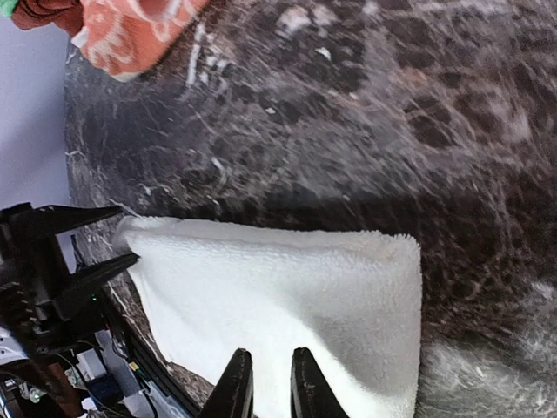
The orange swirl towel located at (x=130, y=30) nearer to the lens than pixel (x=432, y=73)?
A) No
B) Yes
A) No
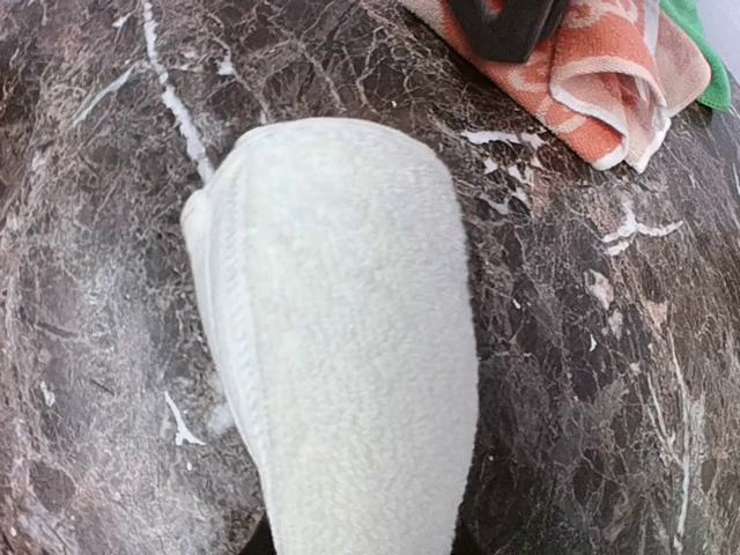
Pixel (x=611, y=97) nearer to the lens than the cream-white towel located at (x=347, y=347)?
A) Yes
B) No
B) No
